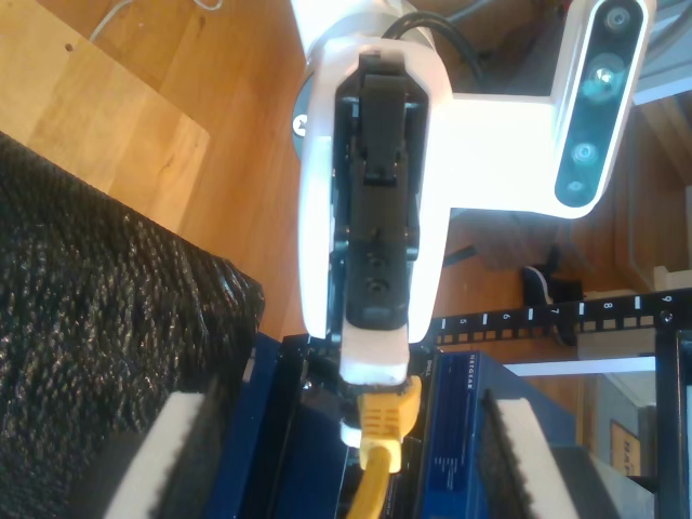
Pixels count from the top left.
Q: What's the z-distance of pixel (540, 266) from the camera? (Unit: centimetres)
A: 299.2
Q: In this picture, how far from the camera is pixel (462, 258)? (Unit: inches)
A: 103.0
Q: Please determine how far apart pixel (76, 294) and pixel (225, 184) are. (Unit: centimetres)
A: 140.5
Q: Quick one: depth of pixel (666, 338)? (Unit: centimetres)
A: 49.8
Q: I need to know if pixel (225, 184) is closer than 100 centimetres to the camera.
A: no
